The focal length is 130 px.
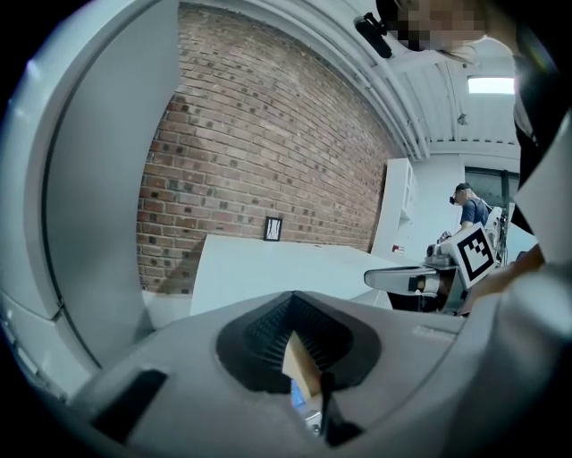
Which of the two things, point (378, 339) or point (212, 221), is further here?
point (212, 221)

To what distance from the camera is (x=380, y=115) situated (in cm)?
138.6

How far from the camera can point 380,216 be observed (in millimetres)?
1516

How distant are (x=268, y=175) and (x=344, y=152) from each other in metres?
0.78

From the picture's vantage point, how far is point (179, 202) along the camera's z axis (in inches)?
22.26

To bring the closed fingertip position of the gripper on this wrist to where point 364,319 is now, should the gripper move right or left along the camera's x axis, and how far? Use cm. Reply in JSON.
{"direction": "right", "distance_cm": 2.9}

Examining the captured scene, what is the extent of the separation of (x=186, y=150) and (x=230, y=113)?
320mm

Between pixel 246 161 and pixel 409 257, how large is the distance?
5.910 feet

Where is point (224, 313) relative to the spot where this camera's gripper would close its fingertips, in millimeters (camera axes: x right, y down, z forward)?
(-47, -2, -43)

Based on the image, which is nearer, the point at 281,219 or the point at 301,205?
the point at 281,219

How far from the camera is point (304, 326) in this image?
83 millimetres

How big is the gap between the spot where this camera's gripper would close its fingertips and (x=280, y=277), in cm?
32.9

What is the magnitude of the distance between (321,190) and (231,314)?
1047mm

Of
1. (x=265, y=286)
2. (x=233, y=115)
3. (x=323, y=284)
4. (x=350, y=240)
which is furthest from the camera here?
(x=350, y=240)

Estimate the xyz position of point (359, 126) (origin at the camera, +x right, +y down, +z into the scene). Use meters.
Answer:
(0.737, -1.060, 1.162)

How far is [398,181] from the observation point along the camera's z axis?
1.35 m

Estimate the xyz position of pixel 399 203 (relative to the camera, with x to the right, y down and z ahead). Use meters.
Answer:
(1.275, -0.261, 1.334)

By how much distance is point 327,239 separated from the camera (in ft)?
3.82

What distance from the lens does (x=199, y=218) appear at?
0.63 metres

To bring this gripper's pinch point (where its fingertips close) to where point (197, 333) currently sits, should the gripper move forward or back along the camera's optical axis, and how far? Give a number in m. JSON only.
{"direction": "back", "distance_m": 0.066}

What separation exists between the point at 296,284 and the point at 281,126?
899 mm

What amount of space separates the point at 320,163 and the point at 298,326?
3.508 ft

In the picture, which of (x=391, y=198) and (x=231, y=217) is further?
(x=391, y=198)

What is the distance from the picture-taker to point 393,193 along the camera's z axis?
54.96 inches

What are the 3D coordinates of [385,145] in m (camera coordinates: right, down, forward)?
(1.350, -1.144, 1.523)

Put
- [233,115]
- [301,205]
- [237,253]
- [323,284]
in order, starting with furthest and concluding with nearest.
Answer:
[301,205], [233,115], [237,253], [323,284]

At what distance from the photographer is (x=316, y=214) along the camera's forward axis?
1045 mm
